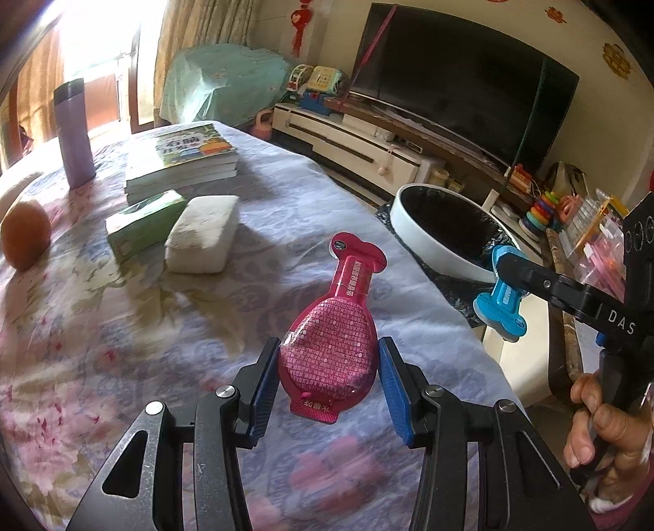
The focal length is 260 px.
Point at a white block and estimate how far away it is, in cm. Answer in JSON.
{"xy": [200, 238], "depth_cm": 17.5}
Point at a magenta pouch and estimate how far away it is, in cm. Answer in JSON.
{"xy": [328, 353], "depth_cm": 10.5}
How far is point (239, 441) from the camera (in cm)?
6.4
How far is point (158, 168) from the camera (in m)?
0.249
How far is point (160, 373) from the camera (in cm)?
13.4
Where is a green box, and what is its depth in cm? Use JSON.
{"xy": [144, 224], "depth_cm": 18.2}
